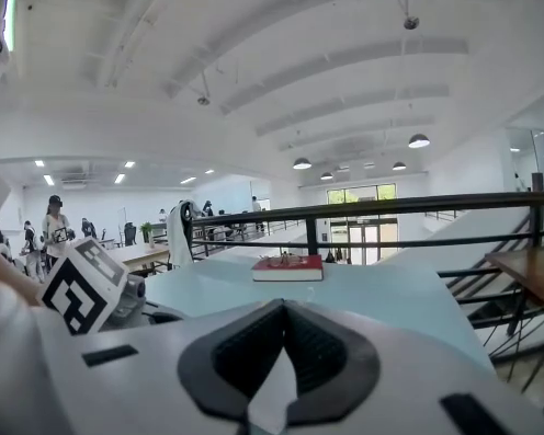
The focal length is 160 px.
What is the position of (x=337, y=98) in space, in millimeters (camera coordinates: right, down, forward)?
(1614, -3136, 3573)

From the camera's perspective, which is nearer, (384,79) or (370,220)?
(384,79)

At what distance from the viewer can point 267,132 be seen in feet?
16.09

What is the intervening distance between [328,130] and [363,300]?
19.168 ft

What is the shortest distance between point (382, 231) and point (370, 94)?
17.165 feet

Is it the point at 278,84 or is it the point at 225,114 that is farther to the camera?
the point at 225,114

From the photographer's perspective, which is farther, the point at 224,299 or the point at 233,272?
the point at 233,272

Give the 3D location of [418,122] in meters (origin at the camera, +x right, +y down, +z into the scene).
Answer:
(4.413, -3.025, 3.565)

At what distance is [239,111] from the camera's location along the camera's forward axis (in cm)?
400.3

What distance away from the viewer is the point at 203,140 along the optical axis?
145.14 inches

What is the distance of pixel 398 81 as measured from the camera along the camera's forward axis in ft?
8.37

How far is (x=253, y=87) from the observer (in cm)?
318.8

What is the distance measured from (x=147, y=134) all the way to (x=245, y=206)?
3.55 m

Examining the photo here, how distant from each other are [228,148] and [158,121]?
1855 millimetres

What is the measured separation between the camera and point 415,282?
39.6 centimetres

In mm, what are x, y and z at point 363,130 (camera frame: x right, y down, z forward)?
(2851, -2806, 4469)

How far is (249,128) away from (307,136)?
2017mm

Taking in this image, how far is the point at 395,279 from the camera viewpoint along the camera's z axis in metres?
0.45

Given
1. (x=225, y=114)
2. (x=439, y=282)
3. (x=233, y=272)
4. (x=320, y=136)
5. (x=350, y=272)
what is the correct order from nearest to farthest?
1. (x=439, y=282)
2. (x=350, y=272)
3. (x=233, y=272)
4. (x=225, y=114)
5. (x=320, y=136)

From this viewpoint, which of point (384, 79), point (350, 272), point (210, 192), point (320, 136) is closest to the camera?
point (350, 272)

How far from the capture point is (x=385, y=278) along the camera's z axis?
0.47 meters

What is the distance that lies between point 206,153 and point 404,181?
22.214ft

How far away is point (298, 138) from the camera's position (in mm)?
5483
